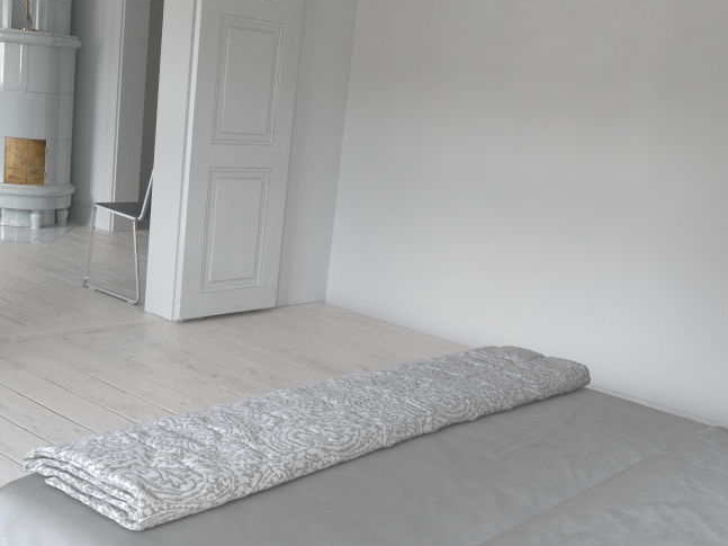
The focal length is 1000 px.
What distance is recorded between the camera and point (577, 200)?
471cm

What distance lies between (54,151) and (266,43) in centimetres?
265

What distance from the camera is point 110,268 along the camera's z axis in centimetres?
600

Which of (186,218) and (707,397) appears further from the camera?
(186,218)

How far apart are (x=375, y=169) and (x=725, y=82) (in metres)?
1.92

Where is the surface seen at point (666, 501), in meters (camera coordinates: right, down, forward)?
(0.51, 0.39, 1.69)

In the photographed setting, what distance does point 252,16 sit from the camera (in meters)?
4.84

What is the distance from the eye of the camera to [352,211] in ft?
18.4

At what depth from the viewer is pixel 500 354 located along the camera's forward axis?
8.61 feet

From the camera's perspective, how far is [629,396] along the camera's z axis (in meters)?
4.52

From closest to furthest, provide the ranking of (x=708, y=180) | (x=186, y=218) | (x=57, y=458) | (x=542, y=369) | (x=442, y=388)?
(x=57, y=458) < (x=442, y=388) < (x=542, y=369) < (x=708, y=180) < (x=186, y=218)

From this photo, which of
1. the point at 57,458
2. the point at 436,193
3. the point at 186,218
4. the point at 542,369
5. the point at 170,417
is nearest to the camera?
the point at 57,458

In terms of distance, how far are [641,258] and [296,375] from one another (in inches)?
64.6

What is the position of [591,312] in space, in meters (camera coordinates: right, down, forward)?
(1.07, 0.19, 4.70)

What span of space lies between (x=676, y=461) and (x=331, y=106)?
12.7 ft

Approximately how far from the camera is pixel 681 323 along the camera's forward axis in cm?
442

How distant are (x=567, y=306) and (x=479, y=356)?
7.52 ft

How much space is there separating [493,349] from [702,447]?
0.73m

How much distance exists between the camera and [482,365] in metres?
2.47

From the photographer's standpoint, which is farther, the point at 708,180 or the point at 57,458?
the point at 708,180

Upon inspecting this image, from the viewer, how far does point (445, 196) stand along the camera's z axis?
5191 millimetres

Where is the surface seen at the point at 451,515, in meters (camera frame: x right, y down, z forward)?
(0.15, 0.41, 1.68)
